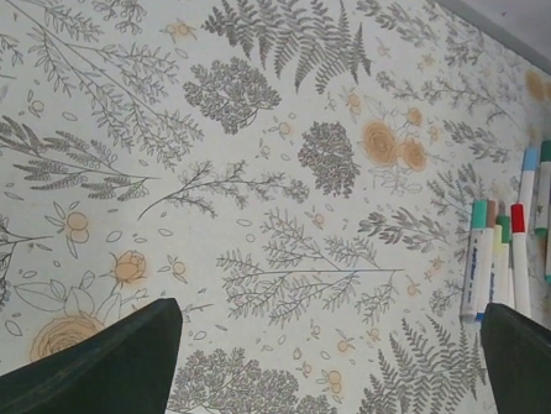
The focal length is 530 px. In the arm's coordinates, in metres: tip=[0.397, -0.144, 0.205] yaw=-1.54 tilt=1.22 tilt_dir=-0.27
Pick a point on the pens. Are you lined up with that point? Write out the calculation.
Pens: at (499, 258)
Spot straight below the gripper: (117, 344)
Gap right in the picture ≈ 0.346 m
Gap up in the picture ≈ 0.095 m
Picture right, in the arm's axes = (cos(yaw), sin(yaw)) = (cos(-1.54), sin(-1.54)) = (0.031, -1.000)
Picture up, in the arm's axes = (-sin(yaw), cos(yaw)) = (1.000, 0.031)
Move = gap right * picture right + gap up * picture up = 0.346 * (0.031, -1.000) + 0.095 * (1.000, 0.031) = (0.106, -0.343) m
Target = tip + move = (0.397, -0.144) + (0.106, -0.343) = (0.503, -0.487) m
Distance to move = sqrt(0.106^2 + (-0.343)^2) = 0.359 m
Lined up (within 0.02 m)? 0.359 >= 0.02, so no
